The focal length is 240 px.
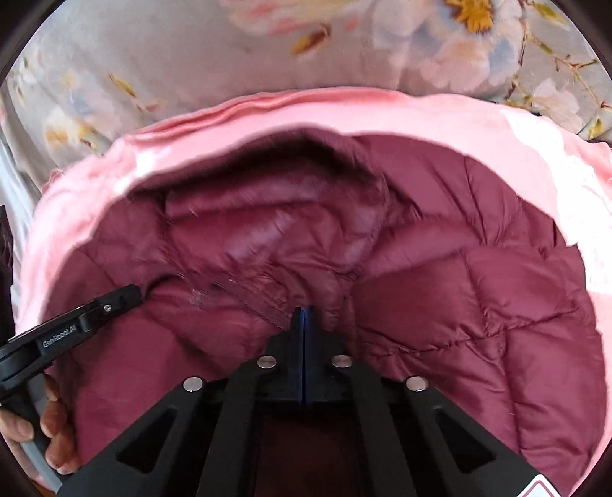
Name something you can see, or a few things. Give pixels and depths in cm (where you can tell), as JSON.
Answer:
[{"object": "zipper", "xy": [253, 302], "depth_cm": 12.7}, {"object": "flowered bed sheet", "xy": [191, 50]}]

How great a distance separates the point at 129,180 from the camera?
27.7 centimetres

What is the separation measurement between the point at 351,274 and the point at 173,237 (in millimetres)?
143

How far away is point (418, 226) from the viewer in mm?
119

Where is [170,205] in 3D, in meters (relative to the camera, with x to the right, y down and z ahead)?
(-0.129, -0.048, 0.193)

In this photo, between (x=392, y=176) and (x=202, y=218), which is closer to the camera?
(x=392, y=176)

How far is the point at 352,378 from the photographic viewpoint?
6.9 cm

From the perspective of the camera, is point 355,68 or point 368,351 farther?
point 355,68

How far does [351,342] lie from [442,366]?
0.043 m

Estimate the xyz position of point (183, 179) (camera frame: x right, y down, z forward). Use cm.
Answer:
(-10.7, -6.6, 17.5)

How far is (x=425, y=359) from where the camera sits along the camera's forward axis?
84 mm

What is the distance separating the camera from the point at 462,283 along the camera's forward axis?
97 millimetres

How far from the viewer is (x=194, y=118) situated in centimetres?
28.1

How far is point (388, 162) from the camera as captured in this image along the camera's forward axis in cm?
12.9

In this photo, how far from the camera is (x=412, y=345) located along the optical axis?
87mm

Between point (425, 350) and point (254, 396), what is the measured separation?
0.069 metres

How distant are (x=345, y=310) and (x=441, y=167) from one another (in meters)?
0.107
